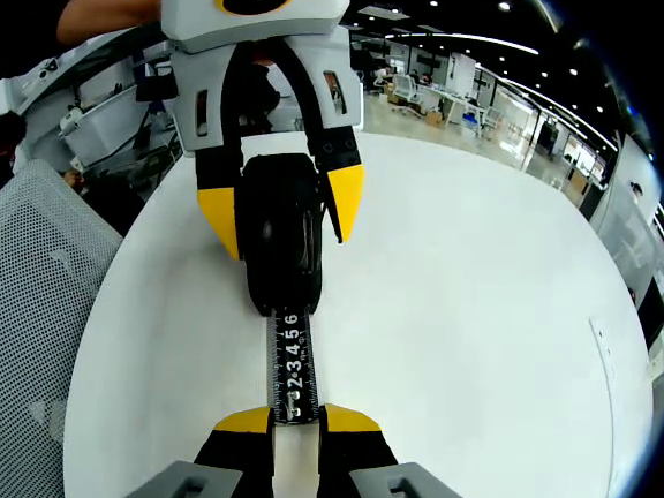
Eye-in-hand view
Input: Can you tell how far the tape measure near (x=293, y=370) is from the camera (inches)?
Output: Seen from the camera, the tape measure near (x=293, y=370) lies at a depth of 5.1in.
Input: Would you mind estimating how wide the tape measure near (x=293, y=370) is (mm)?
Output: The true width of the tape measure near (x=293, y=370) is 22mm.
